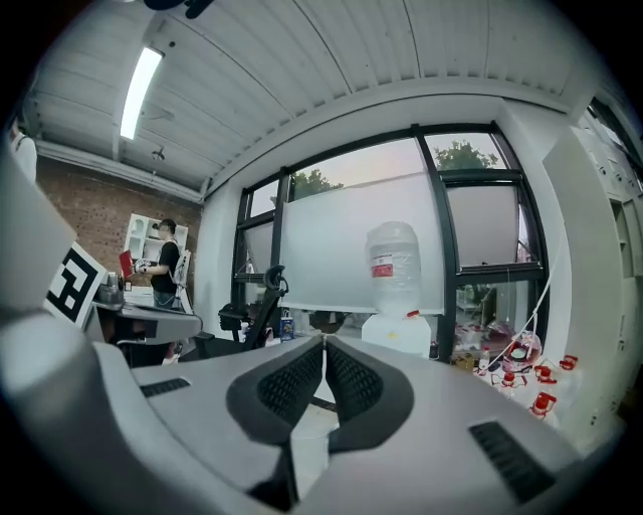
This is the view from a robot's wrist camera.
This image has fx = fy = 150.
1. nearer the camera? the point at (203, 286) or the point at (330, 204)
point at (330, 204)
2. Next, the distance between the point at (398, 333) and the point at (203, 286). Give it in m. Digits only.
2.77
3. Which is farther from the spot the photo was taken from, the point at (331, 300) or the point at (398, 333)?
point at (331, 300)
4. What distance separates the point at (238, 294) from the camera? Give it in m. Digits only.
2.14
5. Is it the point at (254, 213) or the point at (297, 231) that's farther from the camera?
point at (254, 213)
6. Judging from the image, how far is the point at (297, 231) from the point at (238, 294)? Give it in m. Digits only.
1.39
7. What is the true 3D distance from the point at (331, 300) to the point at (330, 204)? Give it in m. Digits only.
0.97
